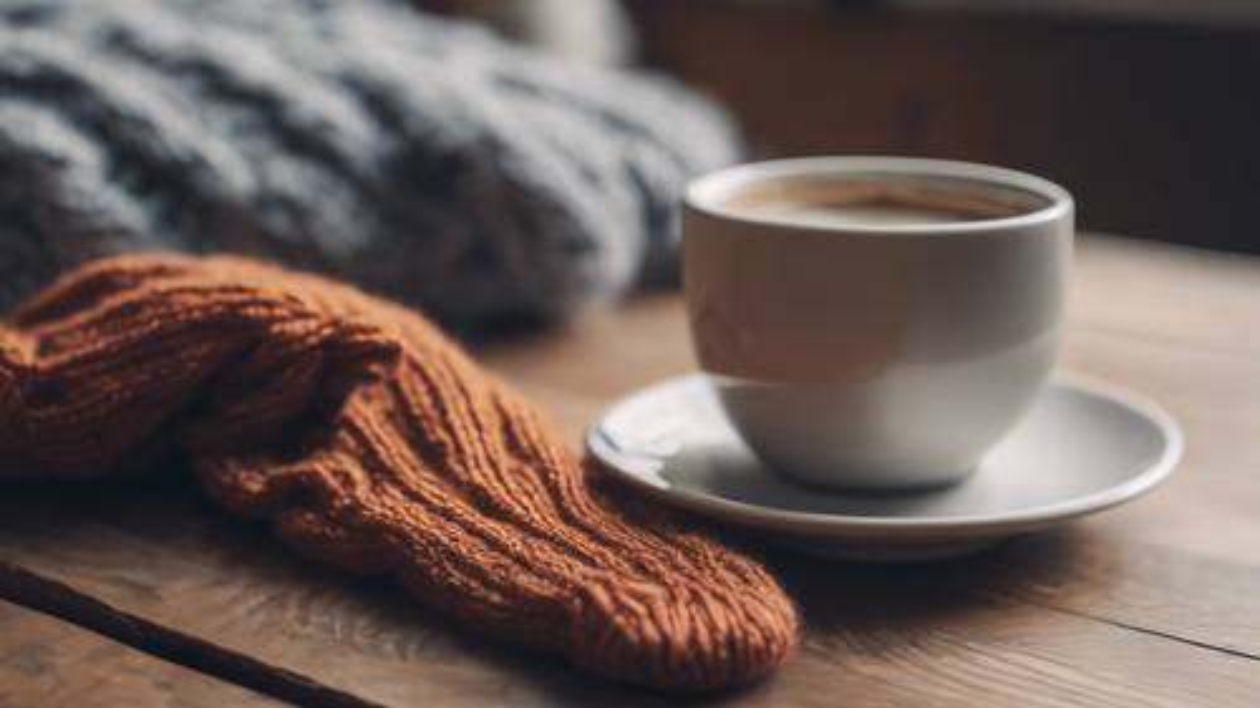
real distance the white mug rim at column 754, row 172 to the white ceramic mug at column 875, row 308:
8 centimeters.
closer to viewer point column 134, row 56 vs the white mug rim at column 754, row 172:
The white mug rim at column 754, row 172.
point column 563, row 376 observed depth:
74 centimeters.
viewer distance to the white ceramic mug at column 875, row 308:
58 centimeters.
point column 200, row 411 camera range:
63 centimeters.
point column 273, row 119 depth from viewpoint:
77 centimeters.
